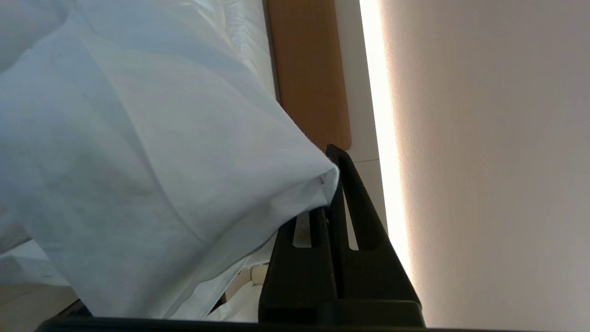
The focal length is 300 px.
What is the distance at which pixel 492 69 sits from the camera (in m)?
1.189

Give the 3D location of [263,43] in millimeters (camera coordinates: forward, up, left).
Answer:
(1292, 541, 141)

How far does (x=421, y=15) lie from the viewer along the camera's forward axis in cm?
124.8

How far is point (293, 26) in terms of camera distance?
132.0cm

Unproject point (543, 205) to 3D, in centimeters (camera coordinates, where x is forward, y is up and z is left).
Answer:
(117.3, -14.1, -96.6)

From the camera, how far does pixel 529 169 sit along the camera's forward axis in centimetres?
117.7

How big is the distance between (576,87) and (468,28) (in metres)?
0.446

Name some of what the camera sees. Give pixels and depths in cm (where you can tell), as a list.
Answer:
- headboard (308, 69): 131.3 cm
- duvet (138, 161)

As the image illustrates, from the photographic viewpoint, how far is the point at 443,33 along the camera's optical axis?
123.0cm

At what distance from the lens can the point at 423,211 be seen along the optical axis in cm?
129.2

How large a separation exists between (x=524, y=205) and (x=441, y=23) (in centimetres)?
80.6

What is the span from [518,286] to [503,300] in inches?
3.32

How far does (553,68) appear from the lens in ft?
3.716

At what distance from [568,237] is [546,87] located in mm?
581

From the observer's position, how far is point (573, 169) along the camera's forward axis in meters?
1.138
